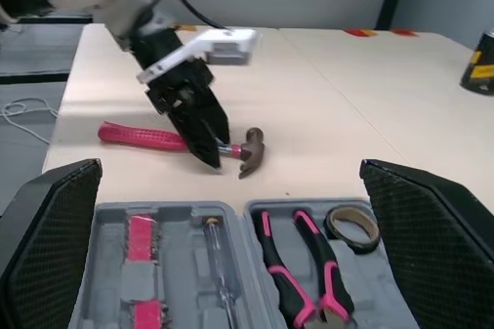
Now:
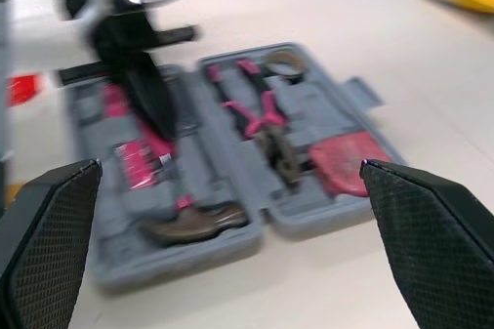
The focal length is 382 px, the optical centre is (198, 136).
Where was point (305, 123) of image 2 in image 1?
[374, 319]
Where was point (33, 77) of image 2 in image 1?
hidden
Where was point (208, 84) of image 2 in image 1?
[256, 237]
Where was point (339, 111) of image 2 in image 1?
hidden
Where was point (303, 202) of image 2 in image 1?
out of view
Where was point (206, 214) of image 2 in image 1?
out of view
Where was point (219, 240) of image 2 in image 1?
out of view
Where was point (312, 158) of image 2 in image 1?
out of view
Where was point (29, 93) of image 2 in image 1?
hidden
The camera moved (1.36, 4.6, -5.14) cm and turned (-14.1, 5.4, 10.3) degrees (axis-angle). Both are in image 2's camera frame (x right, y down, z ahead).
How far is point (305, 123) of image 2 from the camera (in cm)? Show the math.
In image 1: (374, 319)
Lens distortion: small
Without the rotation = (374, 319) rotated by (14.1, -5.4, -10.3) degrees = (340, 183)
Parallax in y = 183 - 123 = 60 px
Pixels from centre = 183 - 136 = 47 px
Depth = (focal length * move down - pixels from centre * move ahead) / parallax = (382 * 4.6 - 47 * (-5.14)) / 60 = (1757.2 - (-241.58)) / 60 = 1998.78 / 60 = 33.3 cm
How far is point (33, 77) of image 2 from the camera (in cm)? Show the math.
In image 1: hidden, so can't triangulate
Depth ~ 39.4 cm
